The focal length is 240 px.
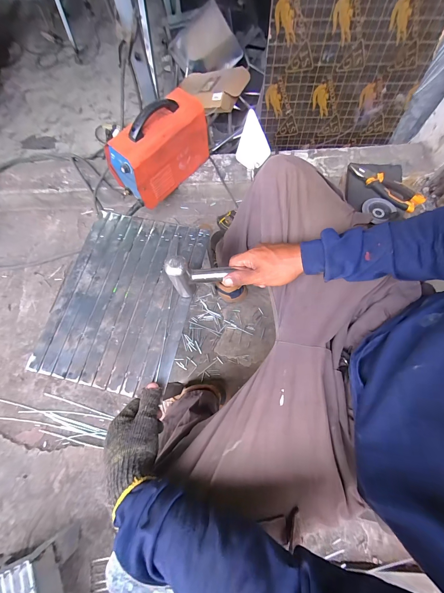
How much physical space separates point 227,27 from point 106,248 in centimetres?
135.8

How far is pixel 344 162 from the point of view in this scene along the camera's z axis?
3.083 ft

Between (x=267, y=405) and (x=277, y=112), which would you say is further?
(x=277, y=112)

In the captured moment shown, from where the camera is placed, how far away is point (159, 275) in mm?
483

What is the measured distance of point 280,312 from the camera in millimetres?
428

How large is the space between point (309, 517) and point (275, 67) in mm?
1158

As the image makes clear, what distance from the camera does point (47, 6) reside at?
5.401ft

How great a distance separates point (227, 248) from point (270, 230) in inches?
7.54

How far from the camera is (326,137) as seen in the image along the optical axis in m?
0.993

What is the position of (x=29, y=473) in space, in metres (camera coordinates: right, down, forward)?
(-0.579, 0.530, 0.727)

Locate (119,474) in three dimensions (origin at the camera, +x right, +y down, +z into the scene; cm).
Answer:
(-12.3, 21.4, 29.1)

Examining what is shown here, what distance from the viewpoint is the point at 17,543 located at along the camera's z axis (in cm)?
67.2

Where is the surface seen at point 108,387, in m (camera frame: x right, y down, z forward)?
(-0.194, 0.156, 0.414)

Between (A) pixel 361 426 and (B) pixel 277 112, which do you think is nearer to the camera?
(A) pixel 361 426

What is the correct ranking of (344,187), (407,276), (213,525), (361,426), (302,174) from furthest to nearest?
(344,187)
(302,174)
(407,276)
(361,426)
(213,525)

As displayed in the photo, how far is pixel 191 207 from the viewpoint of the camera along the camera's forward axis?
1.003 metres

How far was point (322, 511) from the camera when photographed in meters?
0.312

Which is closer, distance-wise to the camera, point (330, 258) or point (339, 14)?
point (330, 258)

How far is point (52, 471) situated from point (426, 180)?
163.2cm

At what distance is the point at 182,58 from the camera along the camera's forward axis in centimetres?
132.3

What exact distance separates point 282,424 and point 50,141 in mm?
2004

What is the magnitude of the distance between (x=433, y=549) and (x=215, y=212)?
3.285 feet

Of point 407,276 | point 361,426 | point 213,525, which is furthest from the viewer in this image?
point 407,276
